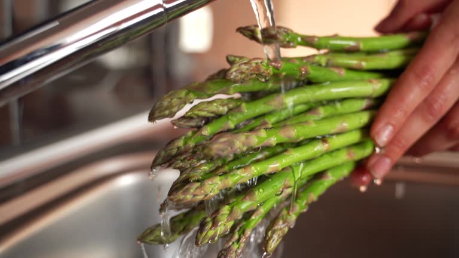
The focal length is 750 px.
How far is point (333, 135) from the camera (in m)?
0.473
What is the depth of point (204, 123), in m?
0.441
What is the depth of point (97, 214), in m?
0.572
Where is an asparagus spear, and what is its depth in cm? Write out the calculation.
Pixel: (273, 106)
Endpoints: (155, 157), (393, 80)
Size in pixels = sqrt((393 - 155)^2 + (157 - 80)^2) = 250 px
Real size: about 15.0 cm
Distance from the camera = focal length * real size / size in pixels = 750 * 15.0 / 250 = 45.0 cm
